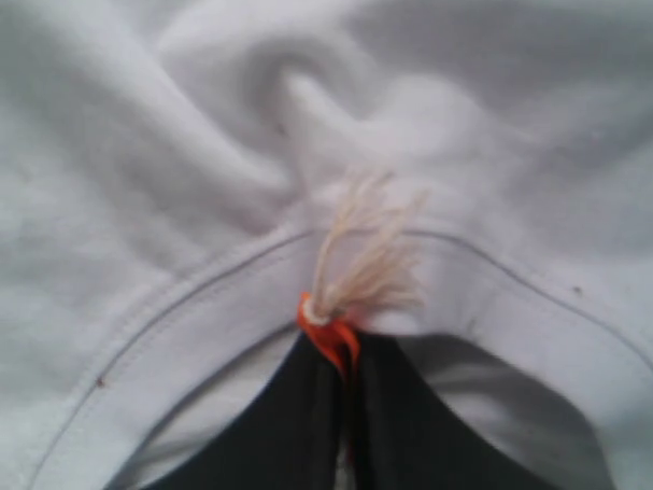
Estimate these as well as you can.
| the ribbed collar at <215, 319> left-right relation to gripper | left |
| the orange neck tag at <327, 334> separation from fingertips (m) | 0.02 |
